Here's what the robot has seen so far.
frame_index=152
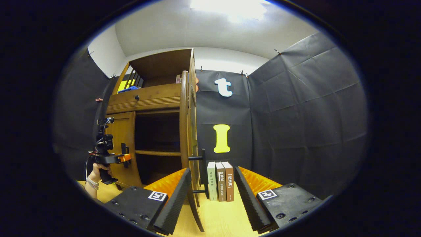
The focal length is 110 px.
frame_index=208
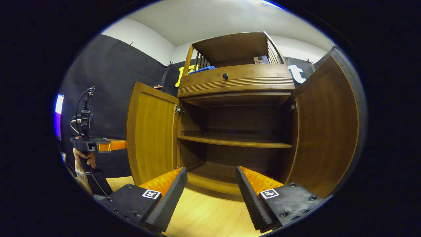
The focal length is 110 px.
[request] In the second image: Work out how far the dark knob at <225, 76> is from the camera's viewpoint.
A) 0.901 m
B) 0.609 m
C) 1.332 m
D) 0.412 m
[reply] D
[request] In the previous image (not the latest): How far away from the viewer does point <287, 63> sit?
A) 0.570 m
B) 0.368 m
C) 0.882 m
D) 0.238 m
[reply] A
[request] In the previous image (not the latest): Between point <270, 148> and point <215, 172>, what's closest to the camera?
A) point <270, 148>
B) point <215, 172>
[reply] B
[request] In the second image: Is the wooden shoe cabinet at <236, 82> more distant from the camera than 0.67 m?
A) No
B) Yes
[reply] A
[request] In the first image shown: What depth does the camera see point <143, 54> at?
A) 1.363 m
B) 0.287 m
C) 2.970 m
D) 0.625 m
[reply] A
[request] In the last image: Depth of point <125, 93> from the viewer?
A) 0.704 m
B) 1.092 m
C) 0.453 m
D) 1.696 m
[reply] A
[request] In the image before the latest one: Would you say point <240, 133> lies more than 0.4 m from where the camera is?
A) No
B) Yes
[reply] B
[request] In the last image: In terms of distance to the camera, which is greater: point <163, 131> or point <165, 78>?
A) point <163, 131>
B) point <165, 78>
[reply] B
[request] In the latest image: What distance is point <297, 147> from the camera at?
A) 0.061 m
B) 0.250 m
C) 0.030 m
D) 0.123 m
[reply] B
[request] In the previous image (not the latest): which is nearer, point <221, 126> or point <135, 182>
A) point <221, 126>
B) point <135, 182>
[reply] B
